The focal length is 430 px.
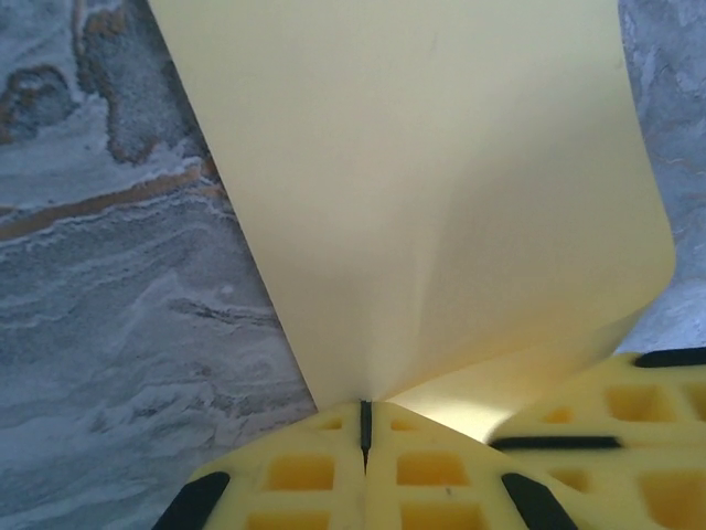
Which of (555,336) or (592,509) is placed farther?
(555,336)

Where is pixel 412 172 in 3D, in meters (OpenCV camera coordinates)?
(0.010, -0.017, 0.082)

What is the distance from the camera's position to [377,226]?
0.267 ft

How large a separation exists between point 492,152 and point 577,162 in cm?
2.9

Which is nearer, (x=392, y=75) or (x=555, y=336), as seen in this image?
(x=392, y=75)

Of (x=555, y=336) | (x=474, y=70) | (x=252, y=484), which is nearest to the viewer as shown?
(x=252, y=484)

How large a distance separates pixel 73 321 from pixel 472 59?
0.080 m

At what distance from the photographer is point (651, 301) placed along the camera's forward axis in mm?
144

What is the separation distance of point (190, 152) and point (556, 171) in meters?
0.081

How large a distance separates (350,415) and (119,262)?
0.048 metres

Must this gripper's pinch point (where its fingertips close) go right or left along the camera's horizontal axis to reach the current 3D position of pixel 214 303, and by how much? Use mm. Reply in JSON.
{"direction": "left", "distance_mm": 25}

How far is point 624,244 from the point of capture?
0.124 meters

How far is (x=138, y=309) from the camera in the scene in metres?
0.065

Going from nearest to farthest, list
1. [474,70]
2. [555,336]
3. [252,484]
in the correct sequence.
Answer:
[252,484] → [474,70] → [555,336]

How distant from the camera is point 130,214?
6.1 centimetres

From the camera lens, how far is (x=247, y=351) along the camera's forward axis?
0.076 m

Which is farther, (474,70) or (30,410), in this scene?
(474,70)

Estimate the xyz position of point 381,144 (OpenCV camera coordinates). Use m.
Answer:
(0.004, -0.021, 0.077)

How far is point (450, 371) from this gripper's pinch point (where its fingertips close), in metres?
0.025

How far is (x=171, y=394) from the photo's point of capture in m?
0.072

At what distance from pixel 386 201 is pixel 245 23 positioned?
0.120 feet

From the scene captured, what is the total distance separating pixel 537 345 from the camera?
118 millimetres

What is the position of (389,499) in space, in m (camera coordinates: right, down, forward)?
(0.004, 0.031, 0.057)

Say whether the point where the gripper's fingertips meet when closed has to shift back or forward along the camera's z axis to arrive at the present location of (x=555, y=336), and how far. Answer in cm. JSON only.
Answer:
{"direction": "forward", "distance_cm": 2.8}

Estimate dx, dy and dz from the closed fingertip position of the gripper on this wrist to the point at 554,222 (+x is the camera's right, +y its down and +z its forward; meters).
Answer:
(0.047, -0.046, 0.013)

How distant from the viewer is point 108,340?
6.4 cm

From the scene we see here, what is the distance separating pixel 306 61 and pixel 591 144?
0.076 m
